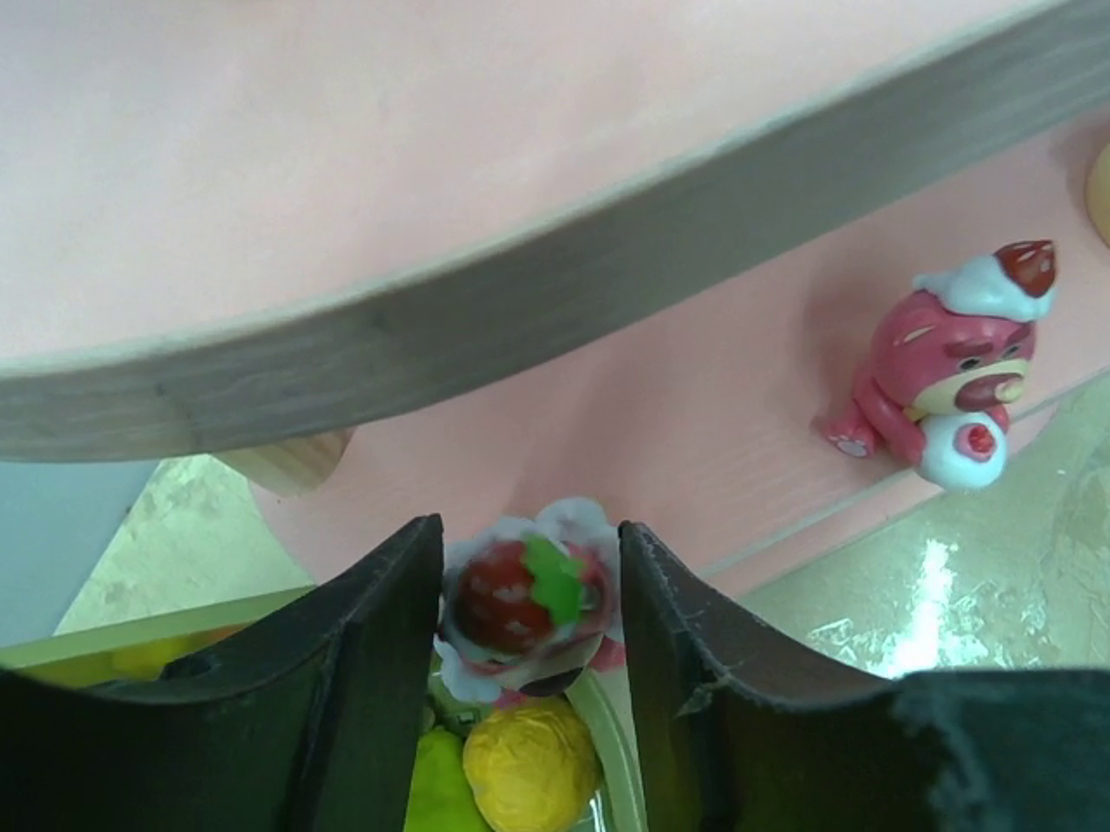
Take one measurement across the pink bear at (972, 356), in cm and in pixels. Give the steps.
Physical span ≈ 3.4 cm
Opposite edges: (877, 329), (1025, 372)
Span in the image = √((1025 − 877)² + (372 − 329)²) = 154 px
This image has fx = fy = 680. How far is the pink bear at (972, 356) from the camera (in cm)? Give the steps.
Distance = focal length × physical span ÷ span in the image = 680 × 3.4 ÷ 154 = 15.0 cm
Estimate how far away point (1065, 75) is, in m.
0.047
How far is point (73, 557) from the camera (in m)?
0.396
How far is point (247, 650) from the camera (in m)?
0.078
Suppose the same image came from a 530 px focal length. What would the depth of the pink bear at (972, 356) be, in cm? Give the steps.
Distance = focal length × physical span ÷ span in the image = 530 × 3.4 ÷ 154 = 11.7 cm
